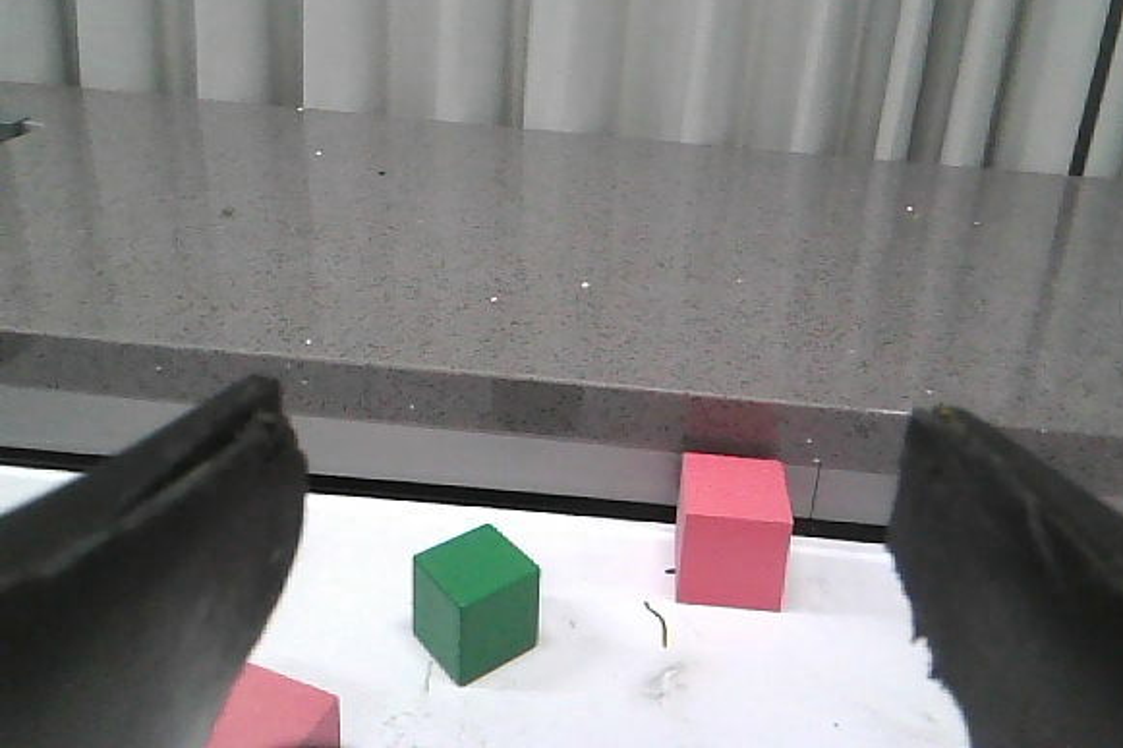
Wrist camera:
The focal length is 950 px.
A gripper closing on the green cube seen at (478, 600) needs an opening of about 0.08 metres.
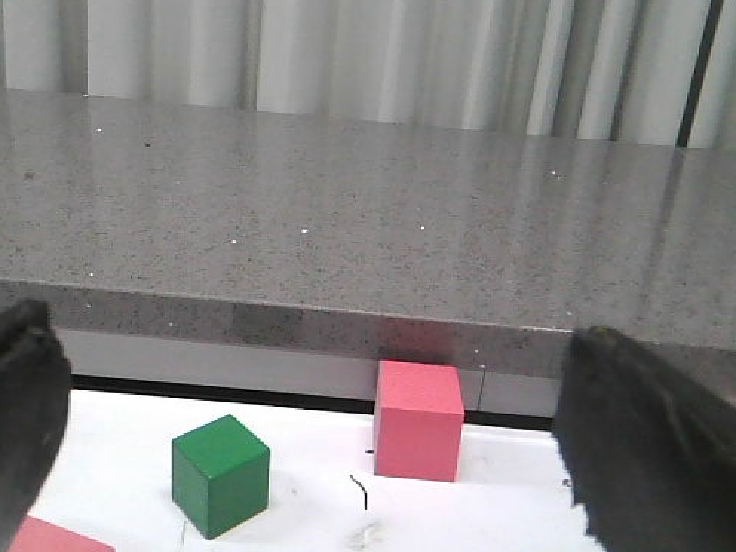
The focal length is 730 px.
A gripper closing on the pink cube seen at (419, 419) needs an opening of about 0.06 metres.
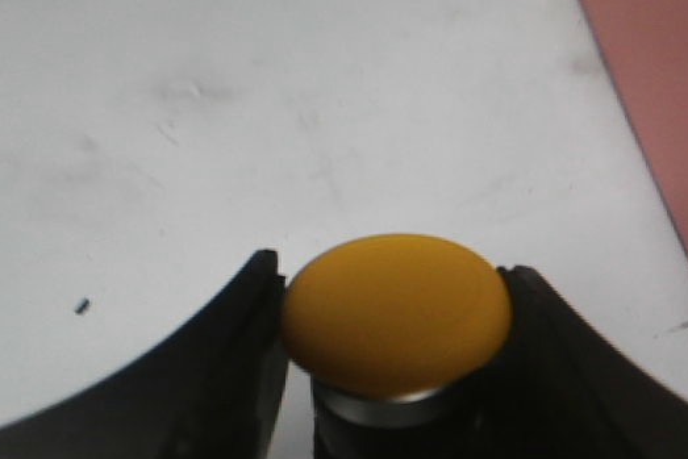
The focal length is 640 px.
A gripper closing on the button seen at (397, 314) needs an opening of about 0.04 metres.
